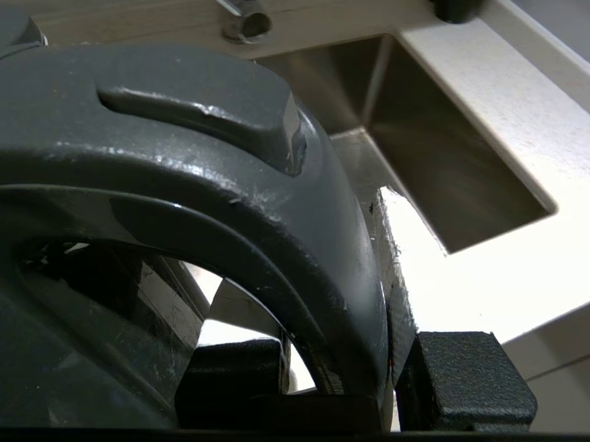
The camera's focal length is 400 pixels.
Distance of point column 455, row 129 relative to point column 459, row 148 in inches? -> The distance of point column 459, row 148 from point column 455, row 129 is about 1.2 inches.
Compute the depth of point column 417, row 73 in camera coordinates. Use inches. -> The estimated depth of point column 417, row 73 from the camera is 24.9 inches.
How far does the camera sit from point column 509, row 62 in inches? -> The depth at point column 509, row 62 is 25.3 inches.
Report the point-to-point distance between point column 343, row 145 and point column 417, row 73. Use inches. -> In the real scene, point column 343, row 145 and point column 417, row 73 are separated by 8.8 inches, point to point.
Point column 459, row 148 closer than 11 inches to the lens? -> no
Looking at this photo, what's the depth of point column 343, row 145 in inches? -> Judging by eye, point column 343, row 145 is 32.3 inches from the camera.
